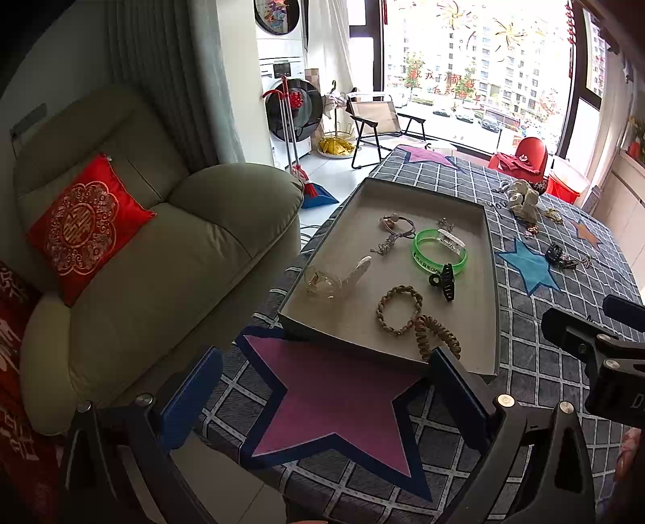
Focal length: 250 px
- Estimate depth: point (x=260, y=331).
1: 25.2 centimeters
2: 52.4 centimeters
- 1
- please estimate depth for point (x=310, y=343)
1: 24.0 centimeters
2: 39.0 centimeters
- 1
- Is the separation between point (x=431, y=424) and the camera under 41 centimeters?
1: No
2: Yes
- 2
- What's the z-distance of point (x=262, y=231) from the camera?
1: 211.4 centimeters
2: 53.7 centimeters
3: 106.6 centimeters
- 2
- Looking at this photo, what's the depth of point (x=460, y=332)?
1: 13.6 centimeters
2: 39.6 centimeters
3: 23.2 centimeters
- 3
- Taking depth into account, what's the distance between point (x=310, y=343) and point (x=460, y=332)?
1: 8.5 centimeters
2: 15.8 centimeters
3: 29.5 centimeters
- 2
